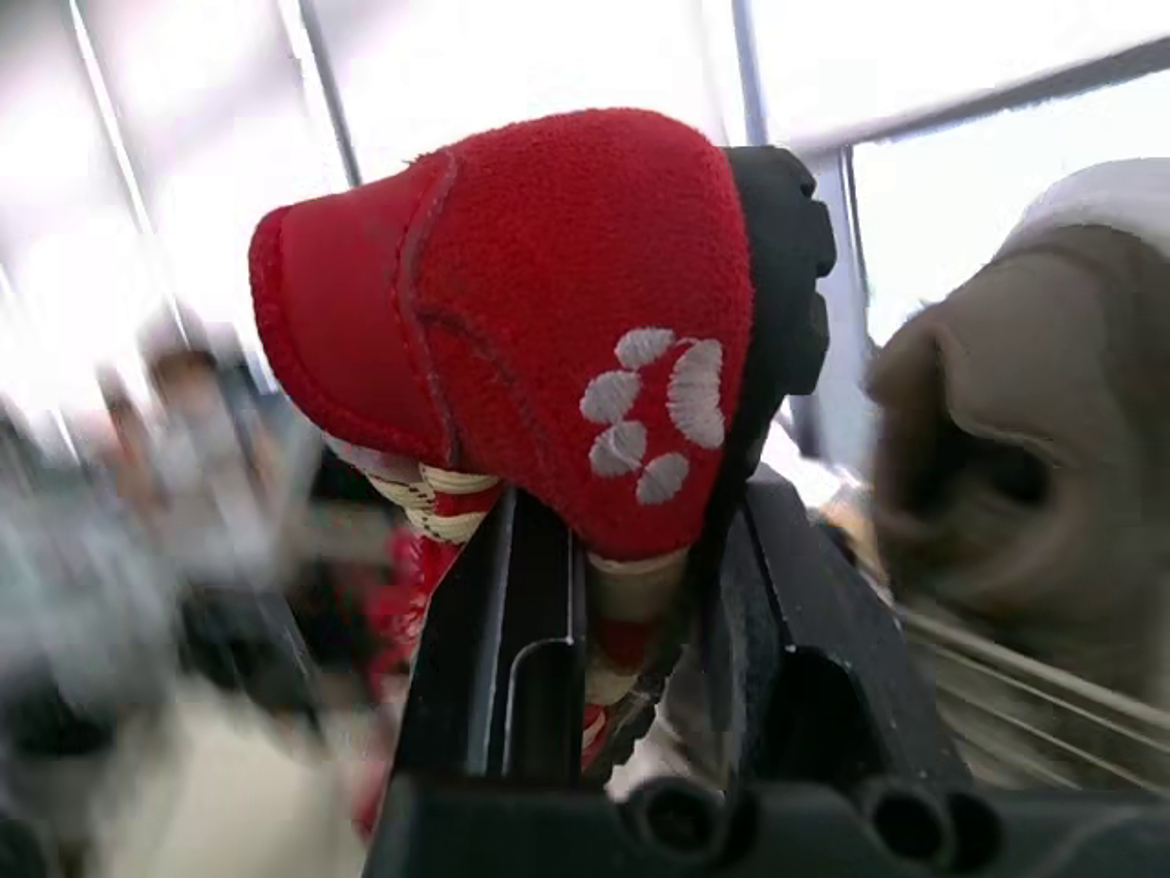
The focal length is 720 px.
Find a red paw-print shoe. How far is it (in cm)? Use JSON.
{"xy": [571, 310], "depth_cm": 6.4}
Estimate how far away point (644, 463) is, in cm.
6.7
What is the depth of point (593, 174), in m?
0.07
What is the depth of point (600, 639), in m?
0.08
